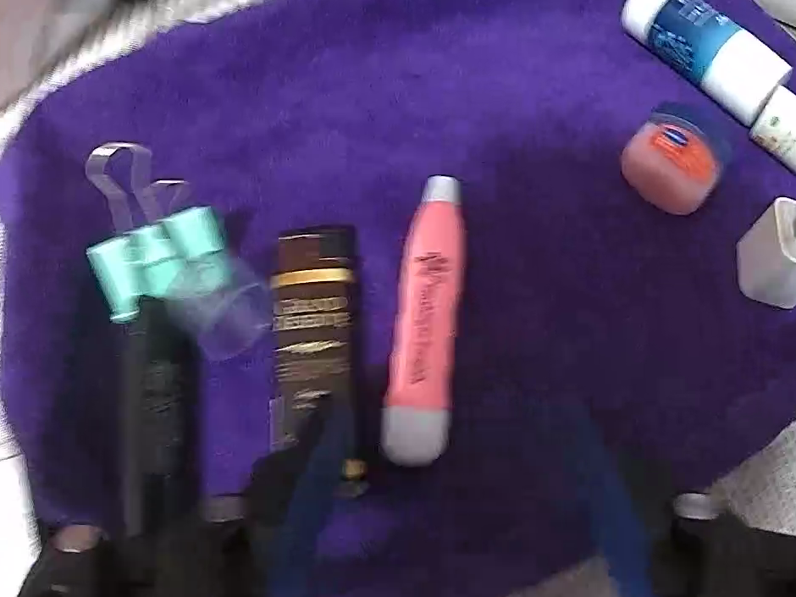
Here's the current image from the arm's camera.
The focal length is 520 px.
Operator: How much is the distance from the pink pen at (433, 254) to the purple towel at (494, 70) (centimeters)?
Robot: 9.8 cm
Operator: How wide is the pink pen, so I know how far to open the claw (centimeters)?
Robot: 1.6 cm
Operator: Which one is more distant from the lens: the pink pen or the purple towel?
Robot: The purple towel
